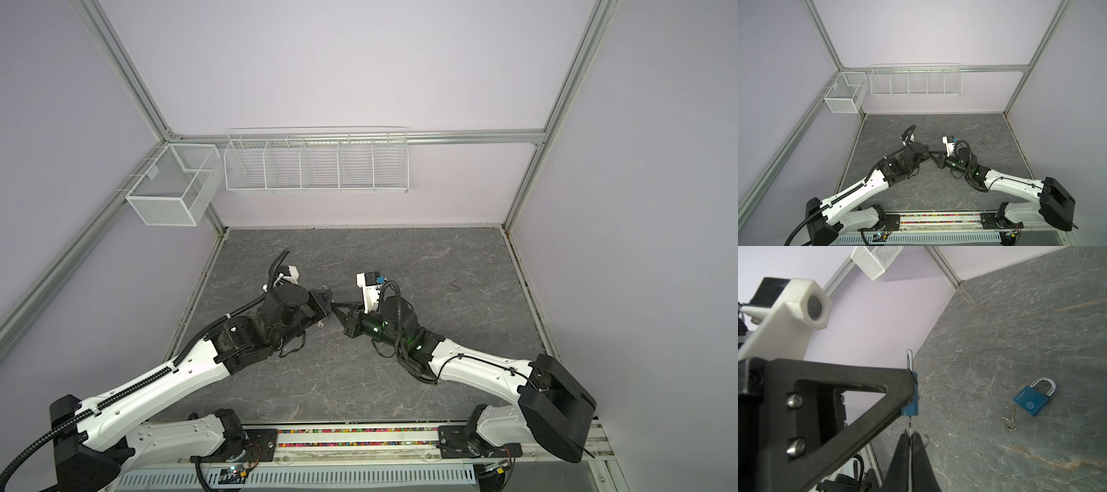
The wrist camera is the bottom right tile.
The lateral shift required before the jaws line up with the held padlock at x=911, y=408 is 3mm right.
Projected onto the approach axis, the distance from the fingertips to the held padlock at x=911, y=408 comes to 8mm.
In the gripper frame, the vertical correction needed to align with the held padlock at x=911, y=408 is 17mm up.
